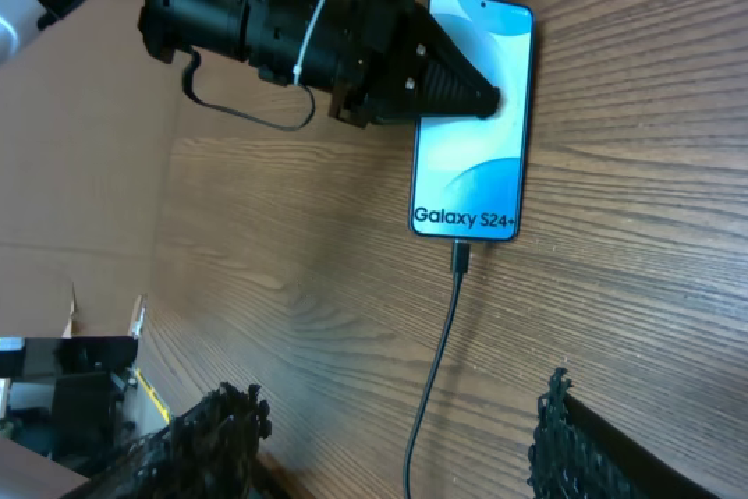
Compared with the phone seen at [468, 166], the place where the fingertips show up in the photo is lower.
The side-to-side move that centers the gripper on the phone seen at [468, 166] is 0.04 metres right.
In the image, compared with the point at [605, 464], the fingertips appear higher.
